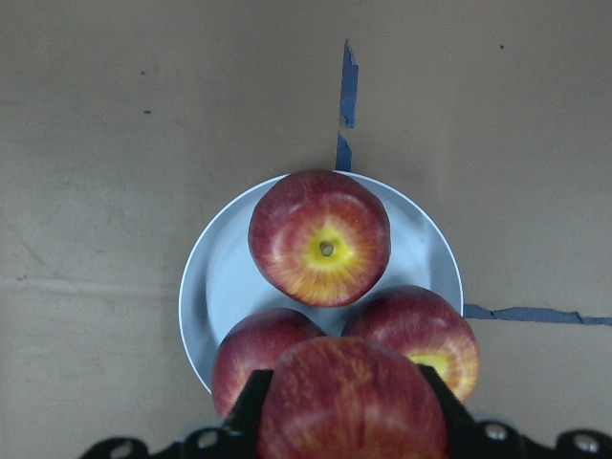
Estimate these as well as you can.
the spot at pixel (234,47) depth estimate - 27.6 centimeters
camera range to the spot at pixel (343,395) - 11.5 centimeters
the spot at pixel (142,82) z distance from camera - 27.9 centimeters
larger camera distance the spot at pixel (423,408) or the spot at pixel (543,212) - The spot at pixel (543,212)
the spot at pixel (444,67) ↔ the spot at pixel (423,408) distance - 22.8 centimeters
